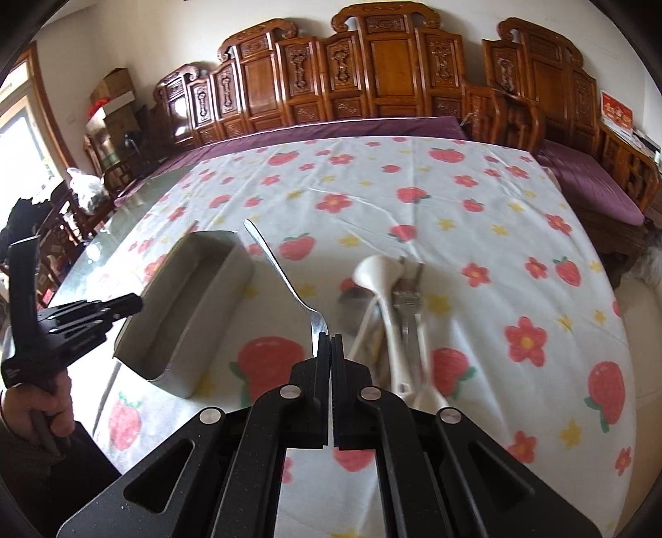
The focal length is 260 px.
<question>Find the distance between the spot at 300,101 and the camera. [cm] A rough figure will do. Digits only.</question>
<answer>108</answer>
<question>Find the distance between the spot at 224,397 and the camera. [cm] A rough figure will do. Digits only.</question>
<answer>22</answer>
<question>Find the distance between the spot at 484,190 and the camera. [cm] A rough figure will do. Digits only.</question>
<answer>36</answer>
